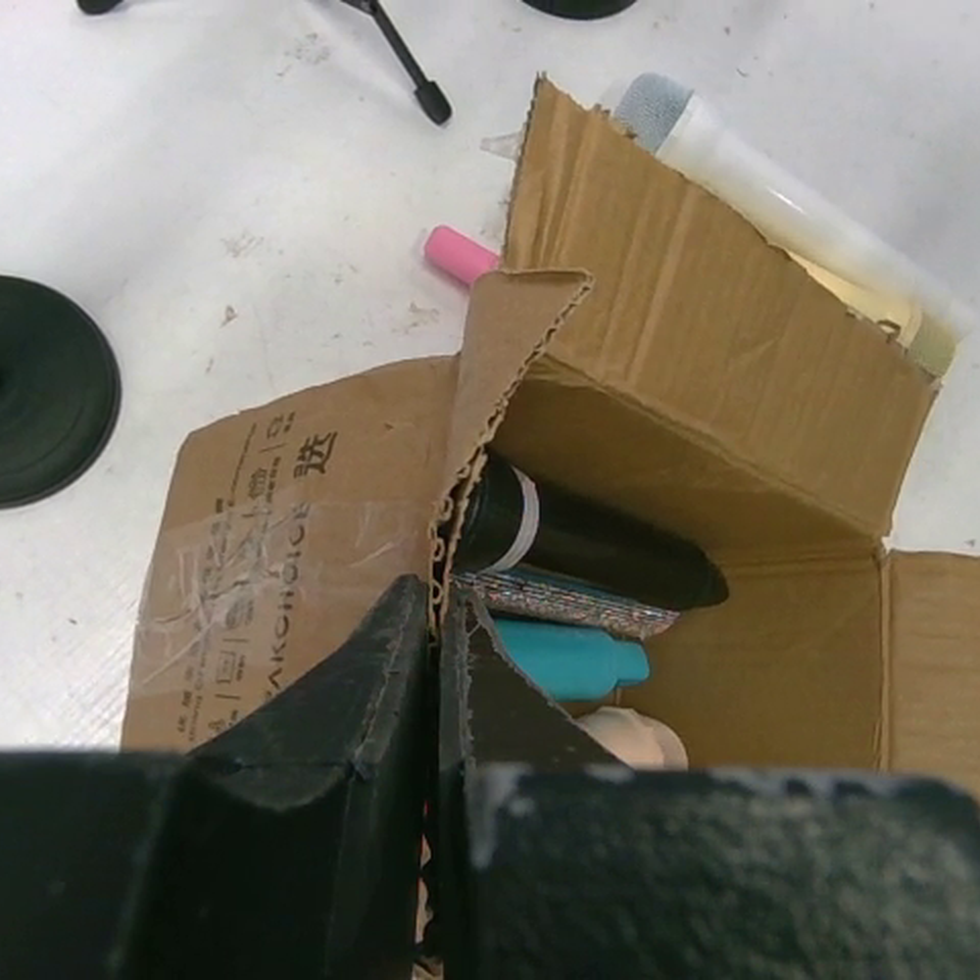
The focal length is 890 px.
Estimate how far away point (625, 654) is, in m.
0.405
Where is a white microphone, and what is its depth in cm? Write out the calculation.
Pixel: (850, 260)
Endpoints: (626, 86), (956, 344)
Size in pixels = √((956 − 626)² + (344 − 86)²) = 419 px
Physical size ≈ 22.8 cm
Distance = focal length × physical size / size in pixels = 890 × 22.8 / 419 = 48.4 cm
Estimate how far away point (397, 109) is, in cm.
47.9
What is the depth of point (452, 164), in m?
0.479
